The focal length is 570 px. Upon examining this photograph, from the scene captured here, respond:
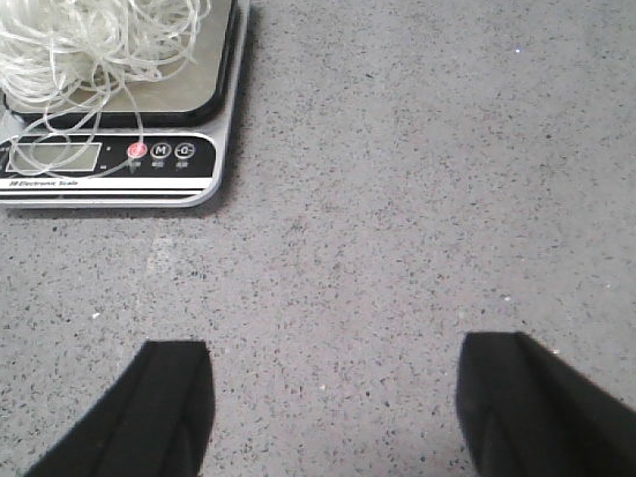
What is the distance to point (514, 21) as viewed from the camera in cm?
42.0

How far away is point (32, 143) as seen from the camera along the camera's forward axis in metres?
0.352

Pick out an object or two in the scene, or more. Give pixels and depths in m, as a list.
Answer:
- scale (106,162): 0.342 m

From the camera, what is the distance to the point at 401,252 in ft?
1.054

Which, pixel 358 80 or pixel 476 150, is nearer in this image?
pixel 476 150

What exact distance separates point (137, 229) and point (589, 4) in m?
0.365

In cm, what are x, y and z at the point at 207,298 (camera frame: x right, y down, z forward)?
(-6.1, 3.3, 31.3)

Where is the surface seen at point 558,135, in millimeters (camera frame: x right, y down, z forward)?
(152, -65, 359)

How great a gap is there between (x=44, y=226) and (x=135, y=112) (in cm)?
8.8

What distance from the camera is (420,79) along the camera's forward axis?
0.395 m

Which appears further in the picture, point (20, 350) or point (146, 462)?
point (20, 350)

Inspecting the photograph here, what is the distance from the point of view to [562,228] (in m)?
0.323

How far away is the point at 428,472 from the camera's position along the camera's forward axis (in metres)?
0.259

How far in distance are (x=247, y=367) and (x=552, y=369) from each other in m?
0.218

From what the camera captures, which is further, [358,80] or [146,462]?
[358,80]

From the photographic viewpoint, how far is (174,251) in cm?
33.0

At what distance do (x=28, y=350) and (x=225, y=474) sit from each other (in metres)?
0.126

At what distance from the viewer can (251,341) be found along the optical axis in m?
0.298
